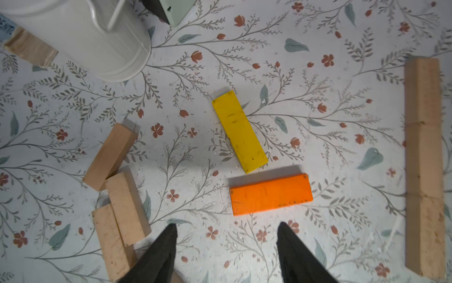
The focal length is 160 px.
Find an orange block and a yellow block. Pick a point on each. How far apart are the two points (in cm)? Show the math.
Orange block: at (284, 192), depth ≈ 17.4 cm
Yellow block: at (252, 156), depth ≈ 17.9 cm
Offset across the image ≈ 5.0 cm
Depth offset = 17.9 − 17.4 = 0.5 cm
Total distance = √(offset across the image² + depth offset²) = √(5.0² + 0.5²) = 5.0 cm
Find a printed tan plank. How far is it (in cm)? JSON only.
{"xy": [134, 226], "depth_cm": 17.7}
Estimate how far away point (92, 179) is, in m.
0.186
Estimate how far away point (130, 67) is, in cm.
19.7
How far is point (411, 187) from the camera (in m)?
0.176
